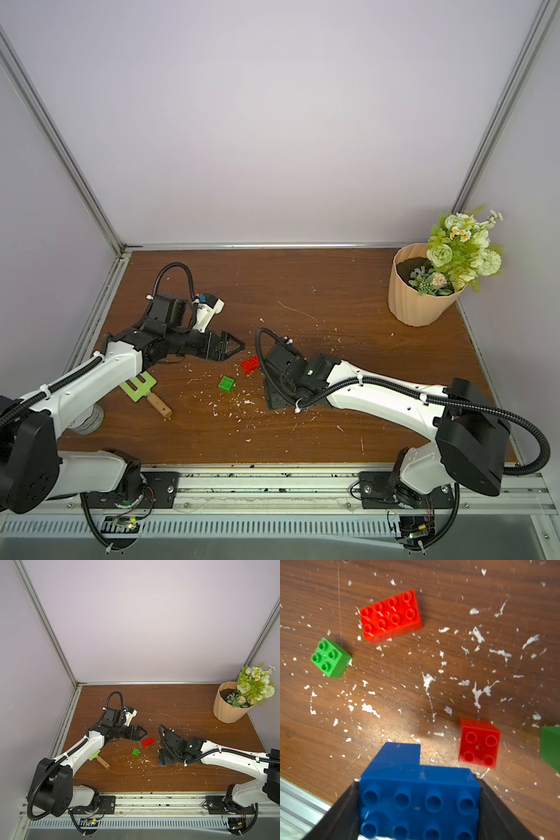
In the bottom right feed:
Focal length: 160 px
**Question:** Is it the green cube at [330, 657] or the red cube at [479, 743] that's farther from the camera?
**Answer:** green cube

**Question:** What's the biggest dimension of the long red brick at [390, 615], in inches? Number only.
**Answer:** 2.5

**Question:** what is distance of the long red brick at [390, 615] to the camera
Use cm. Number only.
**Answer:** 16.5

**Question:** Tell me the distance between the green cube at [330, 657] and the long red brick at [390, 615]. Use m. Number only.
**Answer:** 0.083

